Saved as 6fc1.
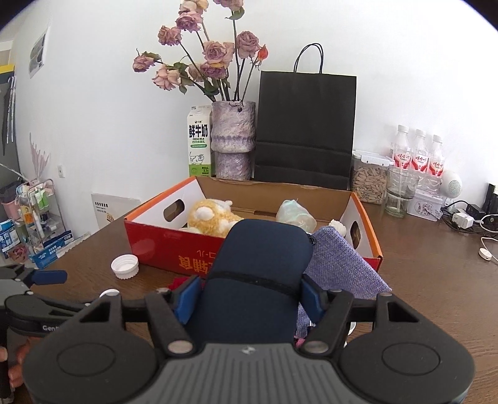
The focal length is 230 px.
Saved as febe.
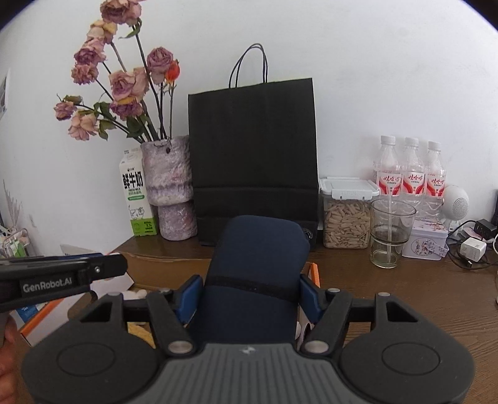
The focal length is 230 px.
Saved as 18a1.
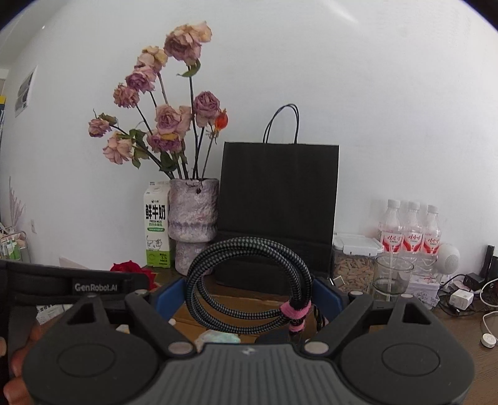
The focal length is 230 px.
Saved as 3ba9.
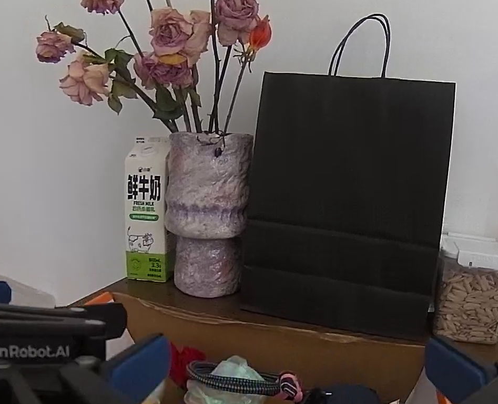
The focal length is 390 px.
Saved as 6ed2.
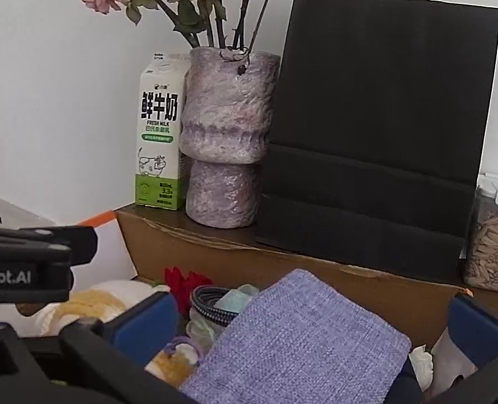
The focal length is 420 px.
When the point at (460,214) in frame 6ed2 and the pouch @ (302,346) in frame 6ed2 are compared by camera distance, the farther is the point at (460,214) in frame 6ed2.
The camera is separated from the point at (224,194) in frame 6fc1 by 49.0 cm.
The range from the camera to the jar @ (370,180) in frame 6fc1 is 54.5 cm.
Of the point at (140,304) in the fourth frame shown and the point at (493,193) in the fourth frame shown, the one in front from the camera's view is the point at (140,304) in the fourth frame shown.
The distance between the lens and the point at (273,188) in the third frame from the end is 48.7 cm.
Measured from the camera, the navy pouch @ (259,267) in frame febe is 12.3 cm away.
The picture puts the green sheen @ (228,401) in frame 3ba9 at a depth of 26.8 cm.
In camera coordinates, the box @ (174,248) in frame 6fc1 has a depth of 28.3 cm.
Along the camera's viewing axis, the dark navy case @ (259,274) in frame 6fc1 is 12.0 cm out.
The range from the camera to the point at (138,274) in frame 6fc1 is 30.2 cm.
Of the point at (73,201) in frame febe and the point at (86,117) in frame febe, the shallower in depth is the point at (86,117) in frame febe.
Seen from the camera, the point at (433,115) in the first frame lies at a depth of 47.5 cm.
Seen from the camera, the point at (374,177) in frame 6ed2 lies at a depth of 47.0 cm.
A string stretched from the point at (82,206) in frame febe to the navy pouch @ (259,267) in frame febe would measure 97.8 cm.
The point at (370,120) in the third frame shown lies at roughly 48.9 cm from the camera.
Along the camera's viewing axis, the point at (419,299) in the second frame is 27.8 cm out.
